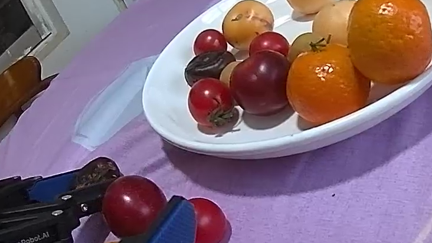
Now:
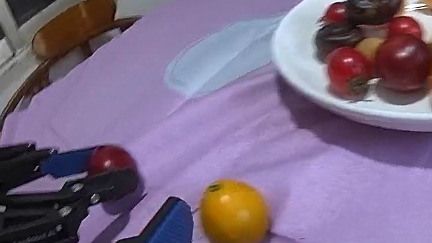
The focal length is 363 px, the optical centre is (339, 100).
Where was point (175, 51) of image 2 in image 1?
[80, 108]
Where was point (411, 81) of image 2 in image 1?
[271, 102]
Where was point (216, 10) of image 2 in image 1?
[116, 57]
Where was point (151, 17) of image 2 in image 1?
[63, 75]
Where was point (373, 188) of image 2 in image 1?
[242, 225]
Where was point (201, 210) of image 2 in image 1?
out of view
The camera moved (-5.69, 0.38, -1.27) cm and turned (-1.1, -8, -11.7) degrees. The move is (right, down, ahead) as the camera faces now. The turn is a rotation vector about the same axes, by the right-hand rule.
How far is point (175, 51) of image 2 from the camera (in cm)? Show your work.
In image 1: (80, 108)
Lens distortion: too large to triangulate
Depth by eye ≈ 41.7 cm
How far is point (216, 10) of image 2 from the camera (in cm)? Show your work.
In image 1: (116, 57)
Lens distortion: too large to triangulate
Depth by eye ≈ 49.6 cm
